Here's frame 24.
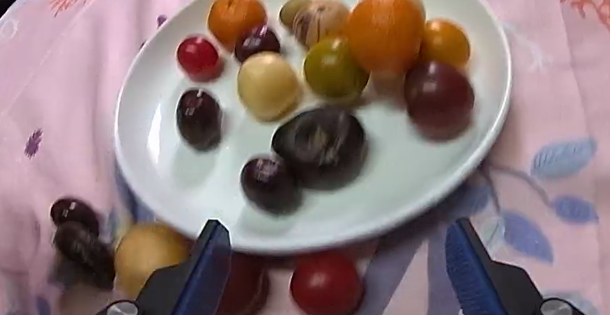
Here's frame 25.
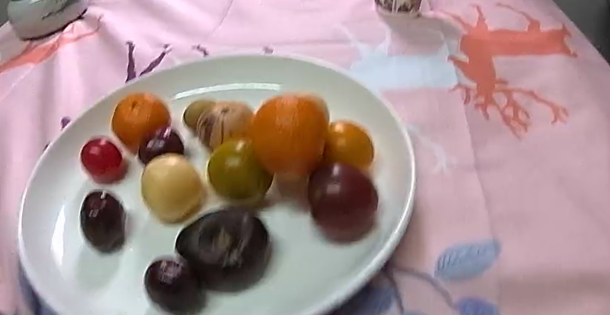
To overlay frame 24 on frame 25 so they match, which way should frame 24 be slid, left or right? Left
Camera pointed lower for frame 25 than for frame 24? No
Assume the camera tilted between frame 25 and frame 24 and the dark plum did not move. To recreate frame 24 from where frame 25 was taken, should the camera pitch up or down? Down
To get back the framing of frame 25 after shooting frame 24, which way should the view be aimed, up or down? Up
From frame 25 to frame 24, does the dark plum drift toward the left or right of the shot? Right
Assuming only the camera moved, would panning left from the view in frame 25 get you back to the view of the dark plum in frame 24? Yes
